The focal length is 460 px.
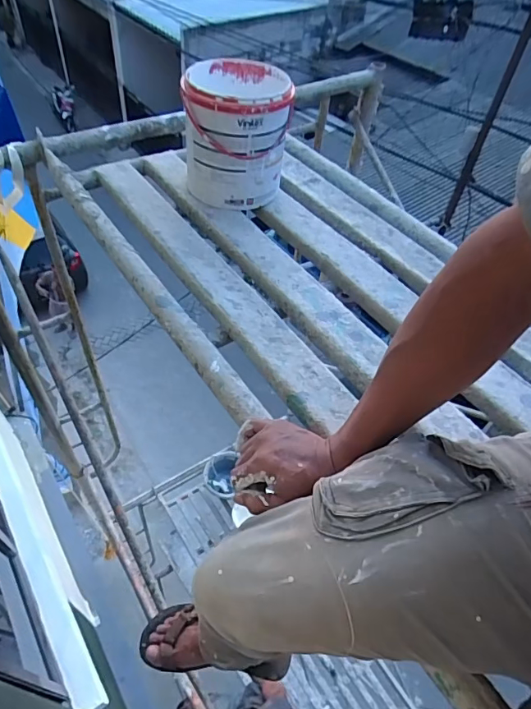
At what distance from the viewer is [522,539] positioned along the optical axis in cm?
37.0

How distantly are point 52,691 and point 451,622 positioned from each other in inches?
48.45

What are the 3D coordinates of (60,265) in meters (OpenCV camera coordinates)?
(-0.551, -0.238, 1.217)

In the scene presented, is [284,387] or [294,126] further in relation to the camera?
[294,126]

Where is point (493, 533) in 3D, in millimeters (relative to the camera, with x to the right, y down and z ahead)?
(182, 143, 374)

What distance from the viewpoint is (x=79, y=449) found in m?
1.864

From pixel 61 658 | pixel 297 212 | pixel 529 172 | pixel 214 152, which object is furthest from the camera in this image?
pixel 61 658

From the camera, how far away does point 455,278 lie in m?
0.365

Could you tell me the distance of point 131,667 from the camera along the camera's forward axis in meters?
2.342

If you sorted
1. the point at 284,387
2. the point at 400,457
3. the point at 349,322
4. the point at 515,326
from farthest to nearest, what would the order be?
the point at 349,322, the point at 284,387, the point at 400,457, the point at 515,326

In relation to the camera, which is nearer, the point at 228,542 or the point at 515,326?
the point at 515,326

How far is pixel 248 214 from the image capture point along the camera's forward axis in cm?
84.4

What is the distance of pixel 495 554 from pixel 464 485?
55mm

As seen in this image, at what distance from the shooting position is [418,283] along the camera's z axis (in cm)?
77.0

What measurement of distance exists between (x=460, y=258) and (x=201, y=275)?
1.466ft

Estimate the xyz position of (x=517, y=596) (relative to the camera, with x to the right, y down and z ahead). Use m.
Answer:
(0.194, 0.187, 0.361)

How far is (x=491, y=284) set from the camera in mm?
353

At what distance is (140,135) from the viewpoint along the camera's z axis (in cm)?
109.4

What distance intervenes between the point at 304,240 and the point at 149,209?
28.2cm

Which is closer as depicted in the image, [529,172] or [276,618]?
[529,172]

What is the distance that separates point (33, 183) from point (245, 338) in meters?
0.723

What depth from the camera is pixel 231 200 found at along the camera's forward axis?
0.838 m

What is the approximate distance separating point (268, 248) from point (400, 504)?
506mm
